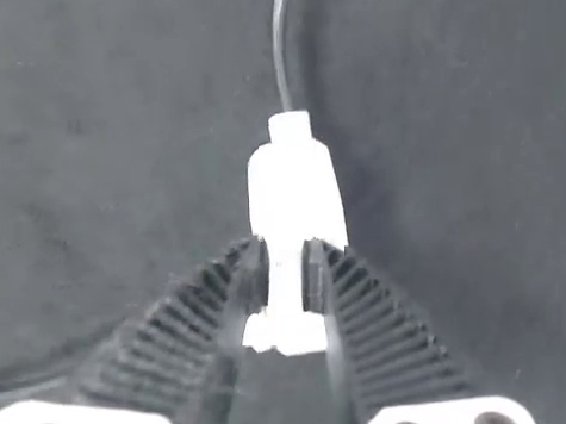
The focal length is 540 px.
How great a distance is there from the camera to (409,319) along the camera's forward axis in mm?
99

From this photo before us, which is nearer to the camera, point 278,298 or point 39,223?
point 278,298

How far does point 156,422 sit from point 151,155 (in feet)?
0.267

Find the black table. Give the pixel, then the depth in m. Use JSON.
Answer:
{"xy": [530, 76], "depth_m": 0.135}

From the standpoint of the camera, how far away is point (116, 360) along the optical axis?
9.1 centimetres

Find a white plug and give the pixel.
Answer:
(288, 197)

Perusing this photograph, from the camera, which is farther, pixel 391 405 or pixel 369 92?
pixel 369 92

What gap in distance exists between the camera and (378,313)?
100mm

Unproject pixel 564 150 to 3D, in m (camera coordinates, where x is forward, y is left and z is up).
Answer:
(0.141, -0.075, 0.016)

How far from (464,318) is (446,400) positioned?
76 millimetres

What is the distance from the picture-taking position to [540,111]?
5.41 inches

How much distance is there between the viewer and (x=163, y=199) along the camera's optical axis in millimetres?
147

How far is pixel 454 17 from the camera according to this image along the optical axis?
5.17 inches

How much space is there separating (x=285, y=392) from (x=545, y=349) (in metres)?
0.077

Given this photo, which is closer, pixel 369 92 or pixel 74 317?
pixel 369 92

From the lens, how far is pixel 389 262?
0.151 m

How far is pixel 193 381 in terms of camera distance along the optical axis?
0.288 ft

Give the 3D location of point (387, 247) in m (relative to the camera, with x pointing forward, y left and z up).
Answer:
(0.149, -0.029, -0.010)

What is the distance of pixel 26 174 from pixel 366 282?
9.5 centimetres
